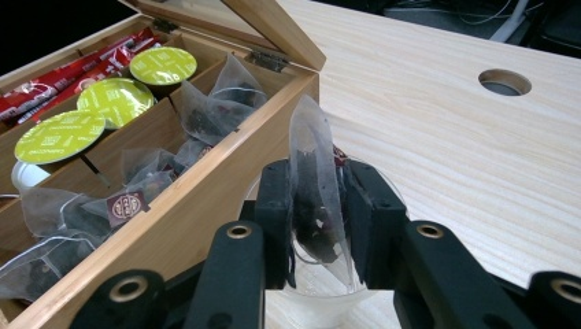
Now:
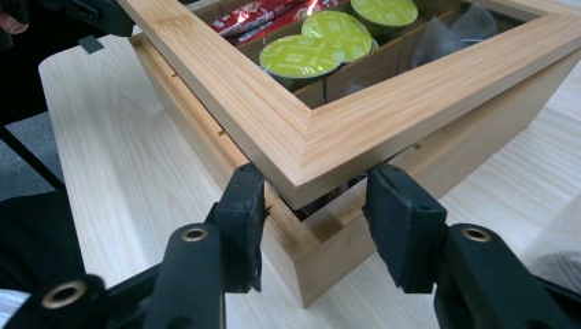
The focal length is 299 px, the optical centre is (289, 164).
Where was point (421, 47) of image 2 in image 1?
[183, 106]
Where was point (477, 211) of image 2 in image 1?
hidden
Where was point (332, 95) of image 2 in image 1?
[103, 166]
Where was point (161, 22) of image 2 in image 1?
out of view
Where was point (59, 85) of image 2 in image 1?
out of view
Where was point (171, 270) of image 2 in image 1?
on the gripper
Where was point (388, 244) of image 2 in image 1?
on the gripper
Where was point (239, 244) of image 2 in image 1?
on the gripper
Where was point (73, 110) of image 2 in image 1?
out of view
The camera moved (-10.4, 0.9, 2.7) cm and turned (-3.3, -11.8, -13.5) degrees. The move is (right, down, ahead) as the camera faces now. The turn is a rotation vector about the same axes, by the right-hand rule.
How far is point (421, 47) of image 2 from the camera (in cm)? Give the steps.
Match in image 1: (183, 106)
Lens distortion: small
With the camera's turn undone = (183, 106) rotated by (3.3, 11.8, 13.5) degrees = (265, 76)
Disparity in x = 265 - 421 = -156 px
Pixels from centre = 265 - 289 = -24 px
Depth = (focal length * move right - pixels from centre * move ahead) / disparity = (299 * (-10.4) - (-24) * 2.7) / (-156) = (-3109.6 - (-64.8)) / (-156) = -3044.8 / (-156) = 19.5 cm
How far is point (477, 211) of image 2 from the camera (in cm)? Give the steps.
Match in image 1: hidden, so can't triangulate
Depth by eye: about 19.8 cm
